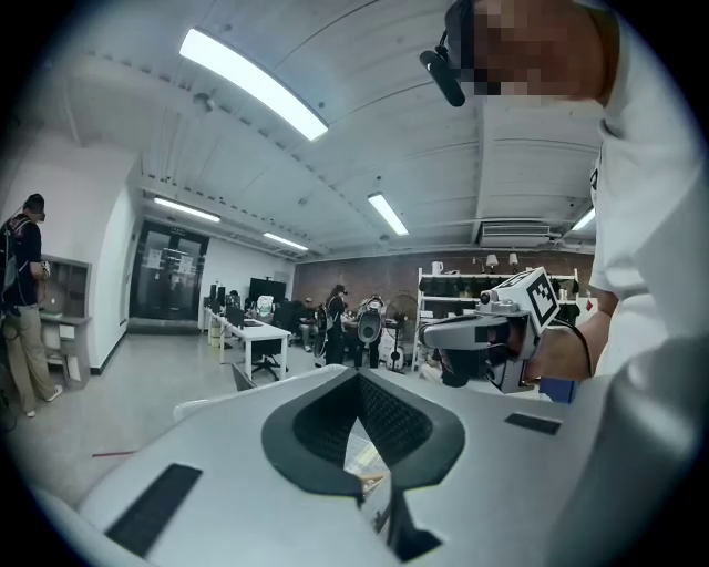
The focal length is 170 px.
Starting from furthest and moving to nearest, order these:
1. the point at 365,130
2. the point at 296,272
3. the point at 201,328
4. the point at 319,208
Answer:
1. the point at 296,272
2. the point at 201,328
3. the point at 319,208
4. the point at 365,130

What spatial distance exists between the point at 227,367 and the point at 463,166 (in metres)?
4.40

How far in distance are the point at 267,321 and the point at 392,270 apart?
125.45 inches

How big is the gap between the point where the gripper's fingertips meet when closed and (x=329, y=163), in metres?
2.33

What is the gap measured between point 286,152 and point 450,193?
2.29 m

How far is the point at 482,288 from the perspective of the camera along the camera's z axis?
99.23 inches

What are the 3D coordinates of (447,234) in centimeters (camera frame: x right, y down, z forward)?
(213.4, -114.3, 344.2)

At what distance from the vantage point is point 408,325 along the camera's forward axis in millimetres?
3598

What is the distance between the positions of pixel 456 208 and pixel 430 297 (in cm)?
166.7

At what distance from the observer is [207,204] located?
237.8cm

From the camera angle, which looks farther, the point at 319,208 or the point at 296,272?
the point at 296,272

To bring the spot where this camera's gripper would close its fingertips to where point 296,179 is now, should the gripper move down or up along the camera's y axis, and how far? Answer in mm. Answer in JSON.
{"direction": "up", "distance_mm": 1563}

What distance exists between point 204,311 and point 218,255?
1623mm

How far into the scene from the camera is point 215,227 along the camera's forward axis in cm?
331.5

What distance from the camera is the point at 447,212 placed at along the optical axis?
2592mm

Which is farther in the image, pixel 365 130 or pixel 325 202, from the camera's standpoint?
pixel 325 202

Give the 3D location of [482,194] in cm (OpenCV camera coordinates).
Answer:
(168.2, -117.5, 170.5)

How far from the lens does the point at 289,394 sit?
51.6 cm

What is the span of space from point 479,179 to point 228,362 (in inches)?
179.79

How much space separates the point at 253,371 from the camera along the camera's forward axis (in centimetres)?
210.1

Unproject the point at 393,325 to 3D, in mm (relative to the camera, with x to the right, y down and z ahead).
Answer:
(844, 859, 3388)

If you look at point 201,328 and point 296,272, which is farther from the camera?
point 296,272

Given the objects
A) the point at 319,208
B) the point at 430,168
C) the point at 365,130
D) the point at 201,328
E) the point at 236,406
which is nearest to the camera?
the point at 236,406

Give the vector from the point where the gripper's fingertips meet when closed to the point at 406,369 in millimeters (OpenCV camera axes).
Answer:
(1024, 1626, 2887)

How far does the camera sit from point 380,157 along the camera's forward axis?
1666mm

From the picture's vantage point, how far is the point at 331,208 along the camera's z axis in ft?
9.55

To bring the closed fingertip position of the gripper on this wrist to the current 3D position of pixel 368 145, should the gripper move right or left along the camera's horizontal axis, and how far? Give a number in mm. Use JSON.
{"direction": "right", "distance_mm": 153}
